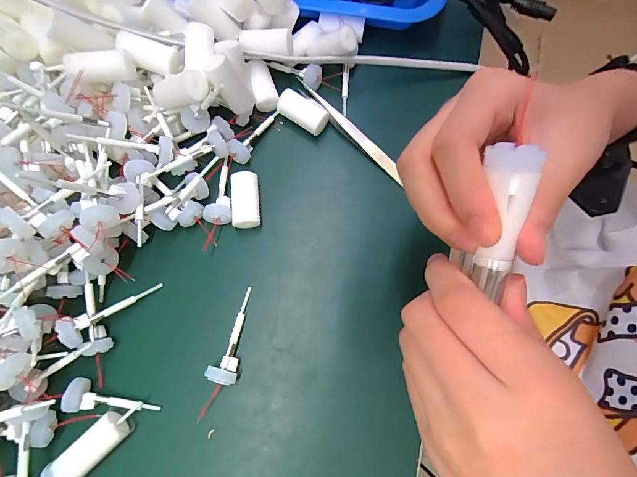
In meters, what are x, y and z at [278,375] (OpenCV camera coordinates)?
(-0.028, 0.096, 0.244)

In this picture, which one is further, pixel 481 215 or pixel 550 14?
pixel 550 14

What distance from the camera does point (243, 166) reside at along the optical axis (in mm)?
282

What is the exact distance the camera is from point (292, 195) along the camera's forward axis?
279mm

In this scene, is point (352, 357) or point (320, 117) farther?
point (320, 117)

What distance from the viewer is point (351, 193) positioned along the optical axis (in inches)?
10.96

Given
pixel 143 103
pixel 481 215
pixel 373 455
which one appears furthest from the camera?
pixel 143 103

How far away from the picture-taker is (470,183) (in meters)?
0.133

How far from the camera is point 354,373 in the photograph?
244mm

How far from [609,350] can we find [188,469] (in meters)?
0.321

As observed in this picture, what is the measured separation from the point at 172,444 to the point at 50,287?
13.7cm

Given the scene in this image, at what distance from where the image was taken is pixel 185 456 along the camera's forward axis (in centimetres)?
23.0

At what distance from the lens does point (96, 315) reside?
237mm

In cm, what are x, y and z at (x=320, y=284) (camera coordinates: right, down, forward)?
(0.2, 3.4, 25.9)

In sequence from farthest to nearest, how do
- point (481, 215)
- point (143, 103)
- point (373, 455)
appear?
point (143, 103), point (373, 455), point (481, 215)

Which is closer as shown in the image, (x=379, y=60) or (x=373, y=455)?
(x=373, y=455)

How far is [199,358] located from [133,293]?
0.228 feet

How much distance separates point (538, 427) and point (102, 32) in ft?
1.149

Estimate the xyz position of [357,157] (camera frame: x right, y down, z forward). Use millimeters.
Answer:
(32, -67, 286)

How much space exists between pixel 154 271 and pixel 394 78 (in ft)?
0.840

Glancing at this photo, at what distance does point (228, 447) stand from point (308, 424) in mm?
55

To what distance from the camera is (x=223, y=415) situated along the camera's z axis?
0.779ft

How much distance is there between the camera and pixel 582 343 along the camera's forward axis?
0.306 metres
